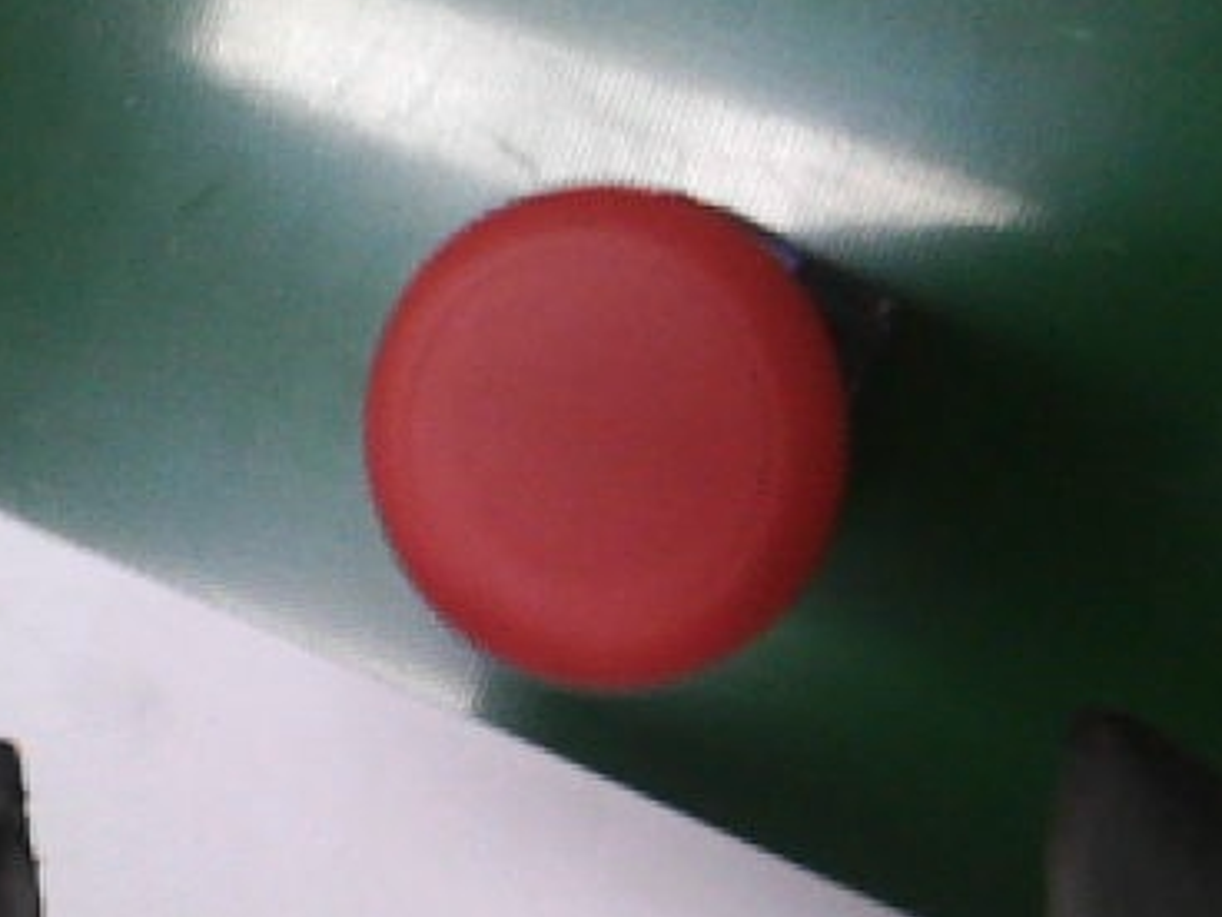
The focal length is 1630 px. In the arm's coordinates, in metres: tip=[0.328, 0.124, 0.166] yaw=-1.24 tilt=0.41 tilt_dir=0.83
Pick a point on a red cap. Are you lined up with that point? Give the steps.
Red cap: pixel (606, 433)
Spot straight below the gripper: (714, 666)
Offset right in the picture: about 0.004 m
Offset up in the picture: about 0.030 m
Picture right, in the arm's axes = (cos(yaw), sin(yaw)) = (cos(-1.24), sin(-1.24)) = (0.325, -0.946)
Picture up, in the arm's axes = (-sin(yaw), cos(yaw)) = (0.946, 0.325)
Move = offset right * picture right + offset up * picture up = 0.004 * (0.325, -0.946) + 0.030 * (0.946, 0.325) = (0.030, 0.006) m
Target = tip + move = (0.328, 0.124) + (0.030, 0.006) = (0.358, 0.130) m
Length of the move = sqrt(0.030^2 + 0.006^2) = 0.031 m
Lined up (within 0.02 m)? 0.031 >= 0.02, so no
